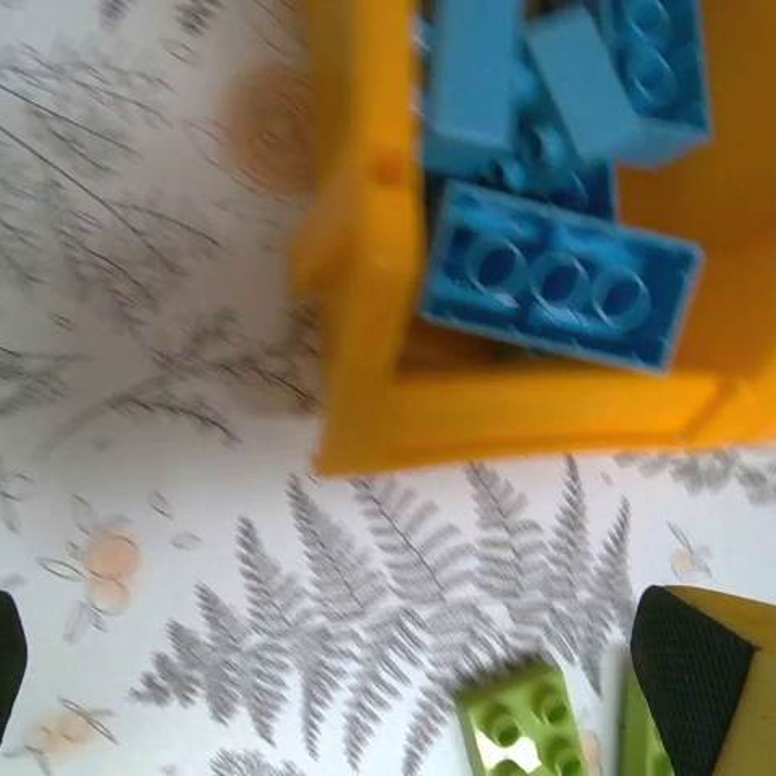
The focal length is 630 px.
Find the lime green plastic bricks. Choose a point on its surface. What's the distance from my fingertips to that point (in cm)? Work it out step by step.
Where the fingertips would meet: at (326, 619), depth ≈ 9.4 cm
Lime green plastic bricks: at (529, 721), depth ≈ 17.9 cm
Ahead = object depth - fingertip depth = 17.9 - 9.4 = 8.5 cm
Right of the fingertips ≈ 6.0 cm
Down from the fingertips ≈ 6.1 cm
Distance = sqrt(ahead^2 + right^2 + down^2) = sqrt(8.5^2 + 6.0^2 + 6.1^2) = 12.1 cm
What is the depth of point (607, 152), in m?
0.144
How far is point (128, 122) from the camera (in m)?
0.174
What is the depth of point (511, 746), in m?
0.175
